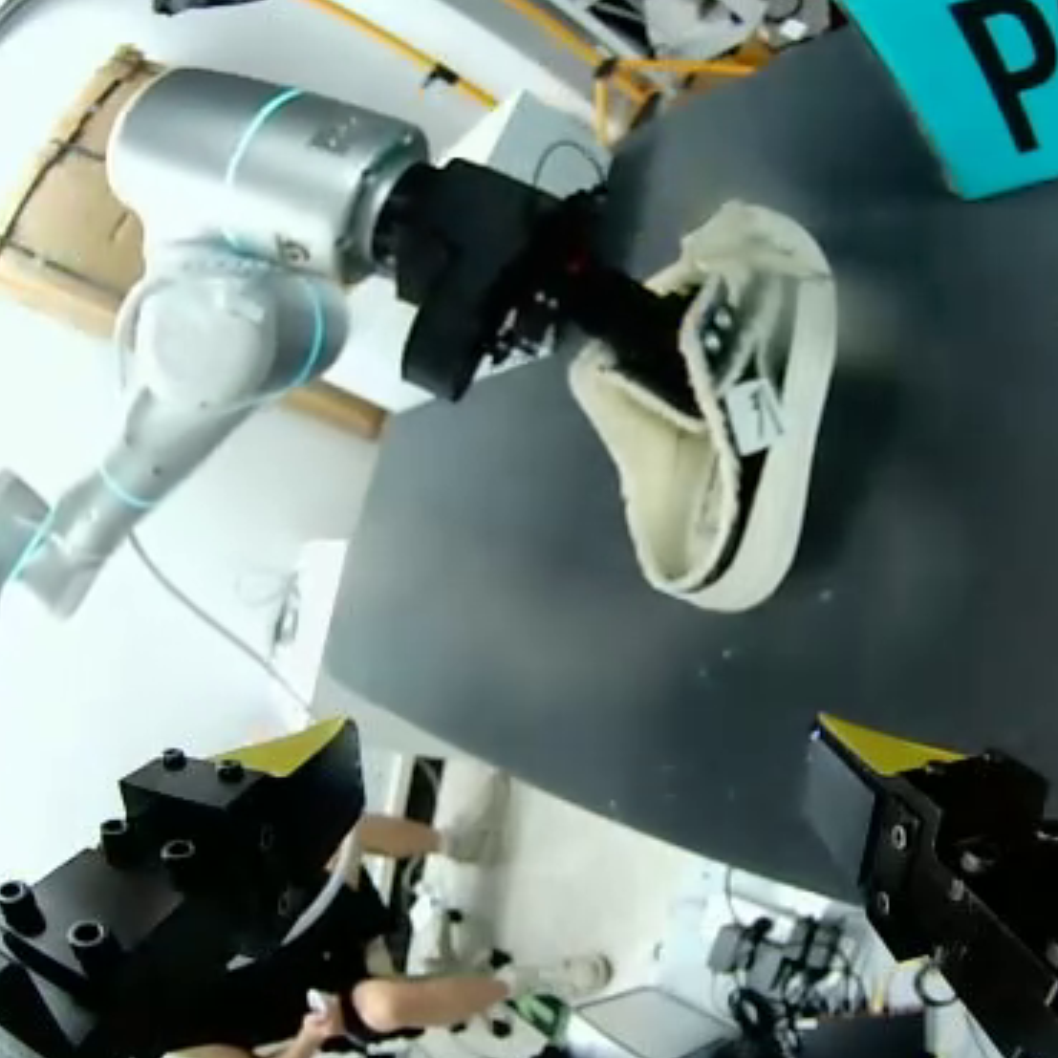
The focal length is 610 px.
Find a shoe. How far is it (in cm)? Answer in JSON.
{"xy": [761, 417], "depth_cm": 29.2}
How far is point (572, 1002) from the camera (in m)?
1.11
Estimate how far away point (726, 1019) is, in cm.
76.4
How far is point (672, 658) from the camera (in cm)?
34.8
